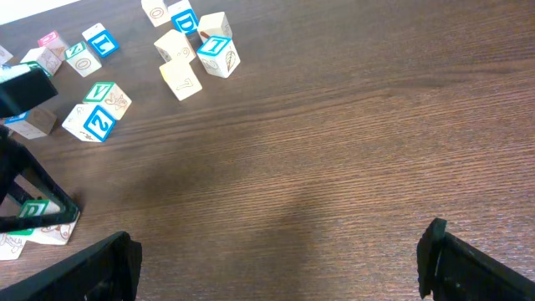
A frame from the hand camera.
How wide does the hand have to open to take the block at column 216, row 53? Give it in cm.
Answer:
~3.9 cm
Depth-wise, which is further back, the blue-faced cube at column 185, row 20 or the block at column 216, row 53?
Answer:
the blue-faced cube
